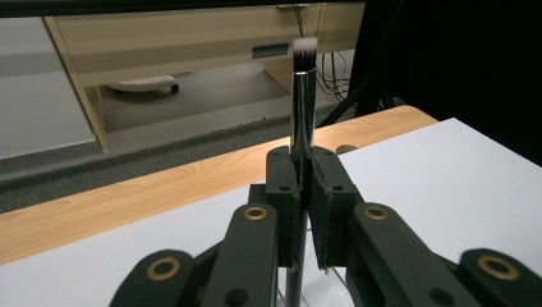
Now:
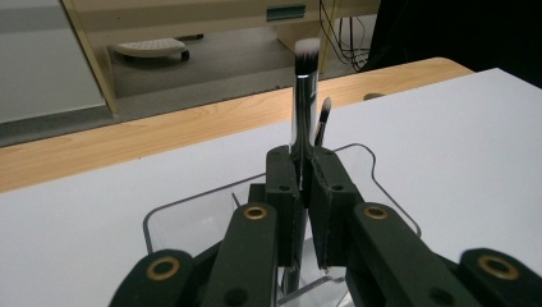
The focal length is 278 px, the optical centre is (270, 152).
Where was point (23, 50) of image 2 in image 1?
[16, 92]
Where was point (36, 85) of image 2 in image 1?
[27, 124]
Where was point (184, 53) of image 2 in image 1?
[174, 86]
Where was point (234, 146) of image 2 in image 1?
[218, 207]
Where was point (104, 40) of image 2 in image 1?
[96, 80]
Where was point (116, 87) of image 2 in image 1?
[107, 121]
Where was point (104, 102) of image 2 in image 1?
[94, 138]
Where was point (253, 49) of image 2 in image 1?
[241, 81]
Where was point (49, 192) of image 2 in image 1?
[49, 261]
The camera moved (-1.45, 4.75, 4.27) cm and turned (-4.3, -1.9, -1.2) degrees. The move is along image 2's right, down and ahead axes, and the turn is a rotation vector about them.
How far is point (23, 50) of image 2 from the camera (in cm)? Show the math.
Match in image 1: (16, 92)
Lens distortion: small
Corrected for the turn = (16, 92) rotated by (4.3, 1.9, 1.2) degrees = (29, 67)
Shift in y = 67 - 50 = 17 px
Pixels from centre = 67 - 152 = -85 px
Depth = (focal length * move down - pixels from centre * move ahead) / shift = (278 * 4.75 - (-85) * 4.27) / 17 = (1320.5 - (-362.95)) / 17 = 1683.45 / 17 = 99.0 cm
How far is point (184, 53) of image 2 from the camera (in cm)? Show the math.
Match in image 1: (174, 86)
Lens distortion: small
Corrected for the turn = (174, 86) rotated by (4.3, 1.9, 1.2) degrees = (184, 62)
Shift in y = 62 - 53 = 9 px, too small to triangulate
Depth: about 170.1 cm
